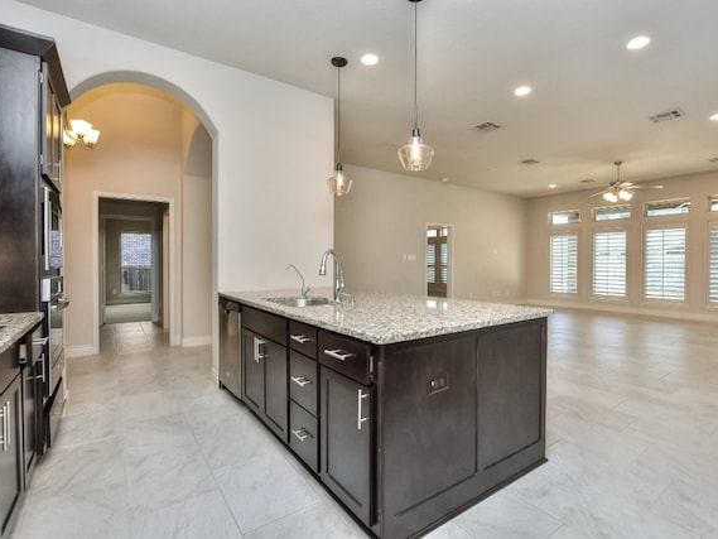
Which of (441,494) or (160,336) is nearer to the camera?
(441,494)

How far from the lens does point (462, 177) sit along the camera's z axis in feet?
27.0

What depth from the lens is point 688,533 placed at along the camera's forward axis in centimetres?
161

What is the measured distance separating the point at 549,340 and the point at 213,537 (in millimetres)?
5174

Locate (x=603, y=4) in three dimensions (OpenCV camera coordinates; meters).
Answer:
(1.70, -1.84, 2.56)

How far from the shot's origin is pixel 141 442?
256 centimetres

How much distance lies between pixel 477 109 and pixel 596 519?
4.14m

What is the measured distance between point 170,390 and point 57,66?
2.61m

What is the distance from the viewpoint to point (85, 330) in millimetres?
4777

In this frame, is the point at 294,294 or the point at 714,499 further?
the point at 294,294

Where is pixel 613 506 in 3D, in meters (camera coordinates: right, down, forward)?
(1.25, 1.16, 1.80)

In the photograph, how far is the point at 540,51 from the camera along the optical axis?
3169 millimetres

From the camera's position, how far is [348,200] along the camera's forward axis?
741 cm

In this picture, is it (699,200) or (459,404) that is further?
(699,200)

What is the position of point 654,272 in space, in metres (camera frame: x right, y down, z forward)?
(6.56, 0.06, 8.12)

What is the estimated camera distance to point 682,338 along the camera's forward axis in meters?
5.58

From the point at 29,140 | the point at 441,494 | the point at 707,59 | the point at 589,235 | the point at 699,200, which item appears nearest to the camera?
the point at 441,494

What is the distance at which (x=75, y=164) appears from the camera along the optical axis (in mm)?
4755

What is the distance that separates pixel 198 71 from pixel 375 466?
3541 millimetres

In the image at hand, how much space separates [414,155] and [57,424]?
303 centimetres

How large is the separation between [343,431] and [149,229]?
10.2 m

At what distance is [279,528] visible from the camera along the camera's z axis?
1717 mm

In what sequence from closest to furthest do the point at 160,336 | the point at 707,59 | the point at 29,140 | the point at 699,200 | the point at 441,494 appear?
1. the point at 441,494
2. the point at 29,140
3. the point at 707,59
4. the point at 160,336
5. the point at 699,200
